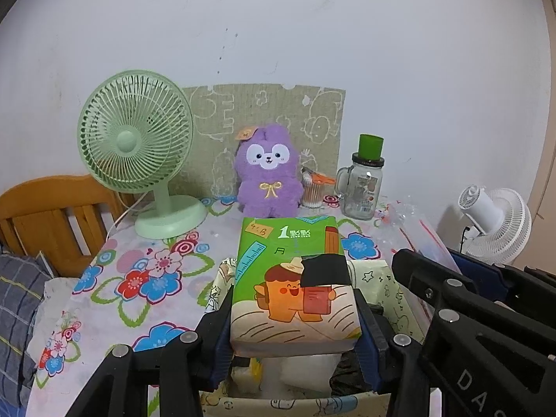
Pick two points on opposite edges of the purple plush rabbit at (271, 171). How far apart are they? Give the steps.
Physical size ≈ 14.0 cm
Endpoints: (236, 175), (299, 168)
Apparent size = √((299 - 236)² + (175 - 168)²) = 63 px
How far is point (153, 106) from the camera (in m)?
0.29
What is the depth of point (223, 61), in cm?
43.6
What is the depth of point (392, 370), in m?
0.06
